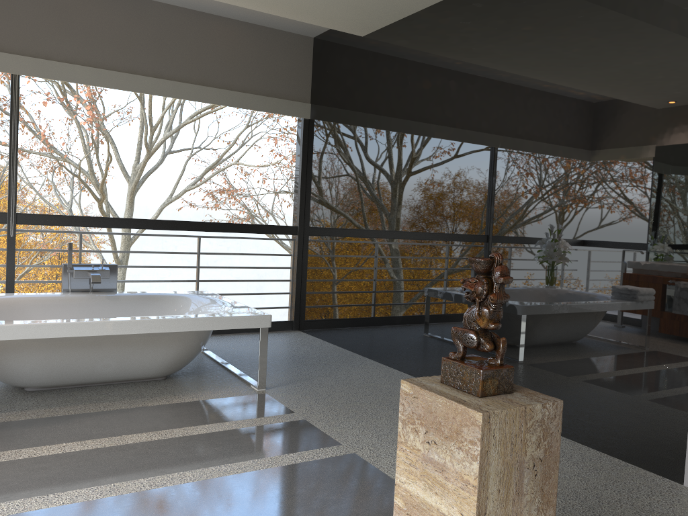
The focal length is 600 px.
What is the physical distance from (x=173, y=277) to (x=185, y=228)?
174 centimetres

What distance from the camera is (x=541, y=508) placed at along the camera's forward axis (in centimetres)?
154

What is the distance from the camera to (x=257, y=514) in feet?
7.49

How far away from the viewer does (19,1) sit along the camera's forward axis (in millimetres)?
4711

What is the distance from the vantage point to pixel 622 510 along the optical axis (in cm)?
248

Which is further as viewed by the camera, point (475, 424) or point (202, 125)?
point (202, 125)

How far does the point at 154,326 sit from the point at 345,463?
147cm

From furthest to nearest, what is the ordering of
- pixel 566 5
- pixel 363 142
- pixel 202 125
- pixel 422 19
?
pixel 202 125, pixel 363 142, pixel 422 19, pixel 566 5

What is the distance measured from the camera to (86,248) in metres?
6.55

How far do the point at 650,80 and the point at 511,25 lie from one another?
3.56ft

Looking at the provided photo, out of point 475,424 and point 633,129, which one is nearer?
point 475,424

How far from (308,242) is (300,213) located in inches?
12.6

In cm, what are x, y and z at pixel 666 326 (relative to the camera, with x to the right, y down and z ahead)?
(154, 36, 285)

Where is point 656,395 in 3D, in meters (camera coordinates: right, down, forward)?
(1.51, 0.69, 2.89)

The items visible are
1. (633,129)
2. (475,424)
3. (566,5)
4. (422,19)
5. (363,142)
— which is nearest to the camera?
(475,424)

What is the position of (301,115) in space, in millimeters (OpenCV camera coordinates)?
(-431, -1382, 6016)

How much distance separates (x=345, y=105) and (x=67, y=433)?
3631 mm

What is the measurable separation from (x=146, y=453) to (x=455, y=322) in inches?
86.6

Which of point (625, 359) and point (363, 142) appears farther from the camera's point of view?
point (363, 142)

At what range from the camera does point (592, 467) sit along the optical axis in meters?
2.93

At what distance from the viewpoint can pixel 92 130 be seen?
14.0 m

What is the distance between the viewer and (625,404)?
3022 millimetres

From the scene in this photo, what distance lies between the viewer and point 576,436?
3.27 metres
